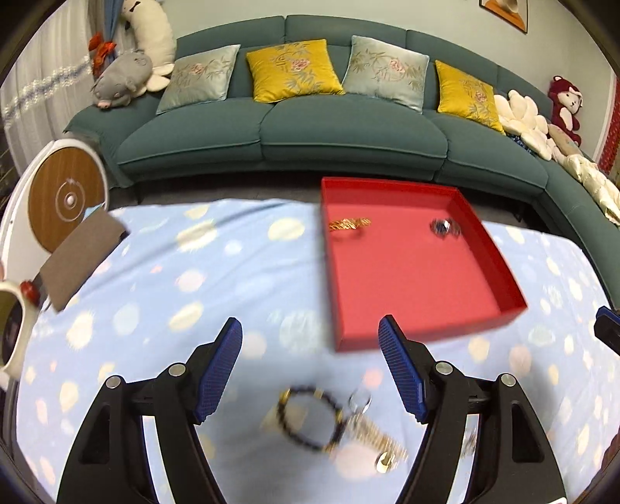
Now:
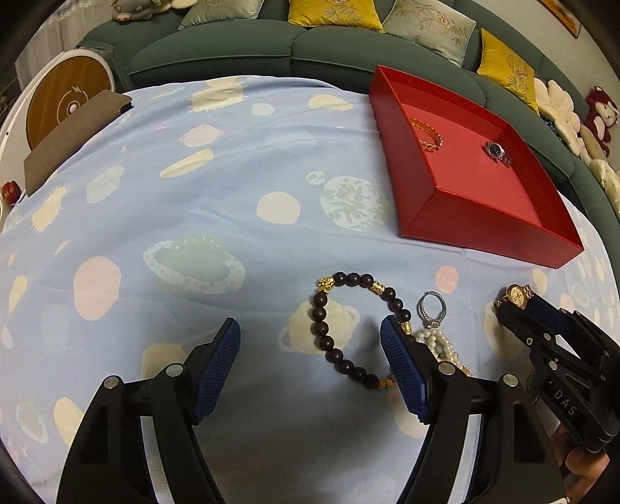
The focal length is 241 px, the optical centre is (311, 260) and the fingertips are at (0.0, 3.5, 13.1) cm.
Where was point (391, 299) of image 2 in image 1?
[328, 400]
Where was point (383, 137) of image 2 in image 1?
[327, 260]
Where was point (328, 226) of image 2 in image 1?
[284, 357]
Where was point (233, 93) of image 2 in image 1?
[208, 229]
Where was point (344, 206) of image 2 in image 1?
[295, 338]
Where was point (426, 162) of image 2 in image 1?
[340, 305]
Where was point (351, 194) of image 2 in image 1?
[301, 327]
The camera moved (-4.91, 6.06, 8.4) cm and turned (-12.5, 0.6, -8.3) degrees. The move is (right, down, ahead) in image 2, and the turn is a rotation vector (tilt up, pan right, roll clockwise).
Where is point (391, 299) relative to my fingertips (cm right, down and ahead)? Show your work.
In image 1: (328, 400)
Lens distortion: large, but it has little effect on this depth
Without the rotation = (328, 400) rotated by (12.5, -0.6, 8.3) degrees = (309, 338)
Disparity in x = 309 - 391 = -82 px
Pixels from centre = 309 - 311 = -2 px
Depth = (focal length * move right - pixels from centre * move ahead) / disparity = (241 * (-4.91) - (-2) * 8.4) / (-82) = (-1183.31 - (-16.8)) / (-82) = -1166.51 / (-82) = 14.2 cm
Right of the camera ~ 4.9 cm
Down from the camera ~ 2.4 cm
From the fingertips = (right, down, depth) - fingertips = (4.9, 2.4, 14.2) - (0.0, 3.5, 13.1) = (4.9, -1.1, 1.1) cm
Would the fingertips close on that exact spot? maybe
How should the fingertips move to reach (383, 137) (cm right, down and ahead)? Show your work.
In image 1: (327, 260)
Lens distortion: too large to triangulate
Depth by eye ~ 20.2 cm
Right of the camera ~ 6.9 cm
Down from the camera ~ -11.8 cm
From the fingertips = (right, down, depth) - fingertips = (6.9, -11.8, 20.2) - (0.0, 3.5, 13.1) = (6.9, -15.3, 7.1) cm
Would the fingertips close on that exact spot? no
